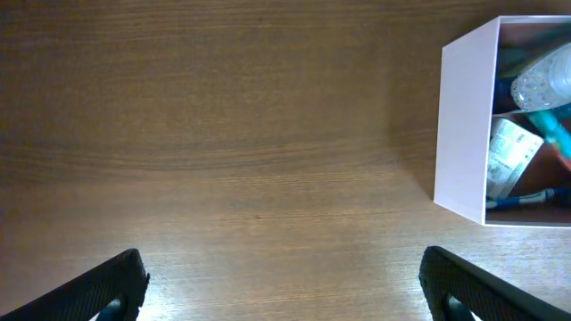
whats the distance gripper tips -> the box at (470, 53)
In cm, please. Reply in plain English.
The box at (470, 53) lies roughly 30.4 centimetres from the fingertips.
